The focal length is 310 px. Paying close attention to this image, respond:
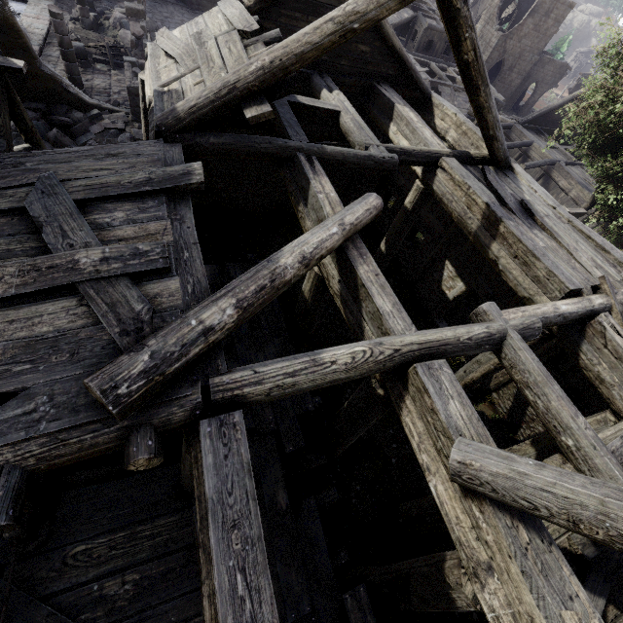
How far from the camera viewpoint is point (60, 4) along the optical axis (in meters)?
20.5

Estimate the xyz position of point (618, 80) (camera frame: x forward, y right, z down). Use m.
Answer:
(10.41, 10.26, -7.72)

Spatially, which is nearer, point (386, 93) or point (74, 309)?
point (74, 309)

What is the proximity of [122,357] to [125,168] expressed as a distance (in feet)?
11.3

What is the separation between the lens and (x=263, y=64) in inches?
196

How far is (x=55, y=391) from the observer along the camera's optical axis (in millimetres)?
2768

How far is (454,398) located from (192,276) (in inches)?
133

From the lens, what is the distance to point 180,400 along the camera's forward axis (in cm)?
283

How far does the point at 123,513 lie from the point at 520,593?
5063 mm

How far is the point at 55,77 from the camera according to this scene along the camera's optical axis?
12484mm

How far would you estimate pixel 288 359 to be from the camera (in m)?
3.24

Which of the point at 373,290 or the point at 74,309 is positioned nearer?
the point at 74,309

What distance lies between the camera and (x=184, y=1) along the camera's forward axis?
84.6ft

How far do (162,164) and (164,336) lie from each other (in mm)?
3351

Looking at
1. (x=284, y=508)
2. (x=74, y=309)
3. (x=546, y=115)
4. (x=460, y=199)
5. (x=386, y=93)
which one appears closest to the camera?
(x=74, y=309)

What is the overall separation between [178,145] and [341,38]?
3134mm

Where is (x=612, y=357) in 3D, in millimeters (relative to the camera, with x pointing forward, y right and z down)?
(5164, 4995, 767)

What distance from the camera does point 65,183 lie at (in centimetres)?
428

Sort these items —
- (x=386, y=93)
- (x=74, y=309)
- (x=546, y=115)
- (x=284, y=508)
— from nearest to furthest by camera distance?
(x=74, y=309) < (x=284, y=508) < (x=386, y=93) < (x=546, y=115)

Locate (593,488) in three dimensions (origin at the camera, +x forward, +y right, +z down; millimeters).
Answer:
(2418, 2188, 1371)

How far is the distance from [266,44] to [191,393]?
7.03 metres

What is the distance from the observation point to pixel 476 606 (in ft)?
10.5

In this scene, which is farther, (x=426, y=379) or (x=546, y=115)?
(x=546, y=115)
